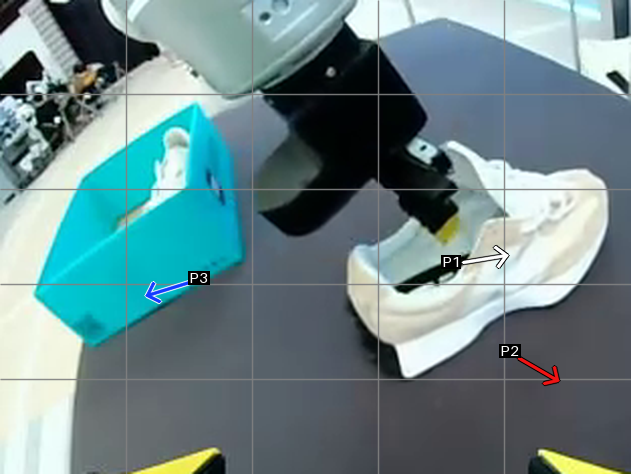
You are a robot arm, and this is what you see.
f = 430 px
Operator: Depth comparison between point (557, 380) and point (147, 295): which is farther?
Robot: point (147, 295)
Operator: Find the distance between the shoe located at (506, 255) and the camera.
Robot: 31.8 cm
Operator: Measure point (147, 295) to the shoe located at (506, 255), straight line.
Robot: 48.0 cm
